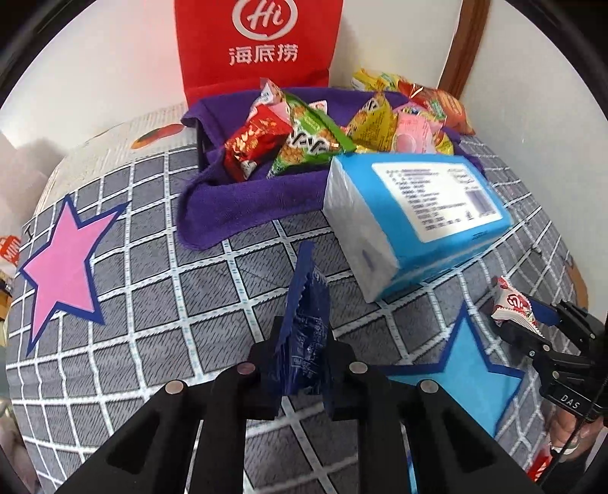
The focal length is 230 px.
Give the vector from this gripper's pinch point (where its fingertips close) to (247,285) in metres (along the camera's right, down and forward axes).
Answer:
(-0.034, -0.020, 0.021)

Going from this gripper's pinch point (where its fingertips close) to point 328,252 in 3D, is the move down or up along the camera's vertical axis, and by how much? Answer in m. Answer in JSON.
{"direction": "up", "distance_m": 0.043}

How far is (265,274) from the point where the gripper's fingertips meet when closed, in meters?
0.045

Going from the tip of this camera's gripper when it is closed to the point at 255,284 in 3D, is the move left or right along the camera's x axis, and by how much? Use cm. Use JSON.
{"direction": "left", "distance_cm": 2.9}

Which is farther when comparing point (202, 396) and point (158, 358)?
point (158, 358)

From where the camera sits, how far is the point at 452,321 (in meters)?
0.151

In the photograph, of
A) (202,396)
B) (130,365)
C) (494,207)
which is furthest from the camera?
(494,207)

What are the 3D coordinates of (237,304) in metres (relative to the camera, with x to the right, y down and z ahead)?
(-0.040, 0.026, 0.144)

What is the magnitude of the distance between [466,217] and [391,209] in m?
0.063

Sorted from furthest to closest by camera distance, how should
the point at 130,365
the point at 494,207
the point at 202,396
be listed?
1. the point at 494,207
2. the point at 130,365
3. the point at 202,396

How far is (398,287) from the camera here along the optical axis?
0.139m

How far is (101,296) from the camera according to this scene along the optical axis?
0.131 meters

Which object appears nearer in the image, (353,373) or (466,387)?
(353,373)

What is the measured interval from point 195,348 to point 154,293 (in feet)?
0.167

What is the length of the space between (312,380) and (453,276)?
5.93 inches

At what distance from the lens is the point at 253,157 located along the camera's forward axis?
0.624 feet

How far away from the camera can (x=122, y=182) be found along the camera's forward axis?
0.187 m

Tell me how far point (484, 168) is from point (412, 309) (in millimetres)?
346

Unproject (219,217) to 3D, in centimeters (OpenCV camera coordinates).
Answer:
(-5.6, -3.2, 15.3)

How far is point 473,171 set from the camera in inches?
6.36

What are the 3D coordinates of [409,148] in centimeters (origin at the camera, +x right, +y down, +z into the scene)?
(11.3, -11.8, 19.9)

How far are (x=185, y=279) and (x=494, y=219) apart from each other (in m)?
0.239

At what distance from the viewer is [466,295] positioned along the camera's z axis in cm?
16.3

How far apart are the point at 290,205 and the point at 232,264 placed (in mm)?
61

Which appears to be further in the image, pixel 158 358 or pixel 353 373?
pixel 158 358

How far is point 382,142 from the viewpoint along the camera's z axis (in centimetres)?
21.2

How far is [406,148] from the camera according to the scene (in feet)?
0.659
